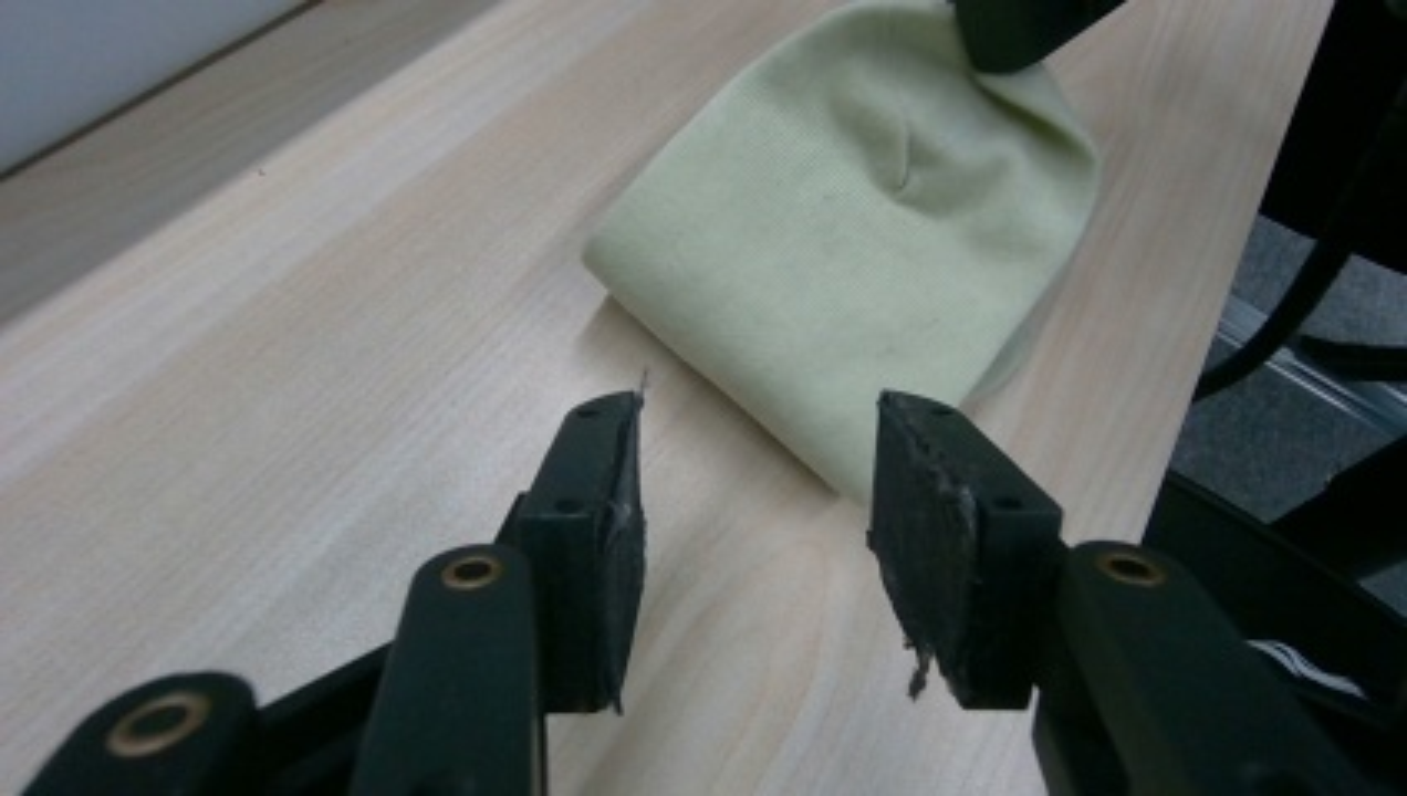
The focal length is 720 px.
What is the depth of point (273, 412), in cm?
14.3
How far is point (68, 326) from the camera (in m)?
0.143
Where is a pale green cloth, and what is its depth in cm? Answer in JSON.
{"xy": [834, 243], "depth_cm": 16.6}
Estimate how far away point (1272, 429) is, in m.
0.907
